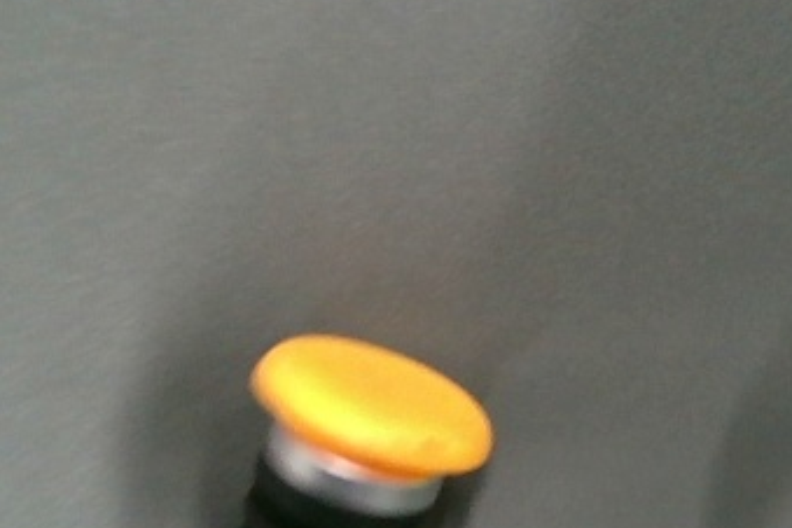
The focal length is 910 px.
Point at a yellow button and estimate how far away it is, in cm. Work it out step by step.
Pixel: (353, 398)
Opposite edges: (260, 361), (488, 452)
Apparent size = sqrt((488 - 260)**2 + (452 - 361)**2) = 245 px
Physical size ~ 3.9 cm
Distance = focal length * physical size / apparent size = 910 * 3.9 / 245 = 14.5 cm
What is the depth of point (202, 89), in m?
0.150
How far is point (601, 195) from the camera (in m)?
0.161
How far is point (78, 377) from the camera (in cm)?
15.7
